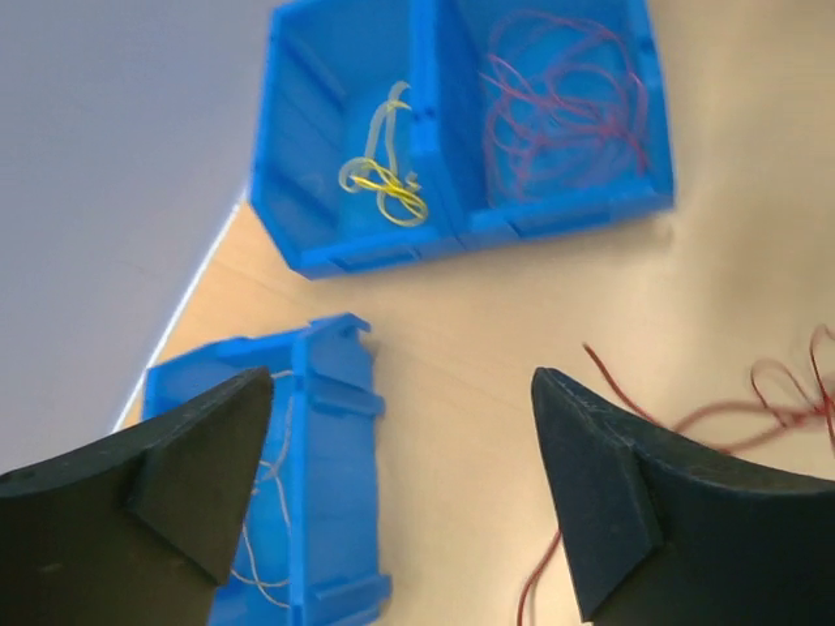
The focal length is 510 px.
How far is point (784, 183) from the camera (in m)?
0.348
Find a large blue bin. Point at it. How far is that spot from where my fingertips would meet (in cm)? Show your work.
Where the fingertips would meet: at (401, 375), depth ≈ 14.9 cm
Large blue bin: at (459, 25), depth ≈ 43.4 cm
Forward = object depth − fingertip depth = 43.4 − 14.9 = 28.5 cm
Right of the fingertips ≈ 3.9 cm
Down from the fingertips ≈ -26.9 cm
Total distance = √(forward² + right² + down²) = √(28.5² + 3.9² + (-26.9)²) = 39.4 cm
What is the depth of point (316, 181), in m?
0.473
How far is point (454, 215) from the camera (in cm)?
37.0
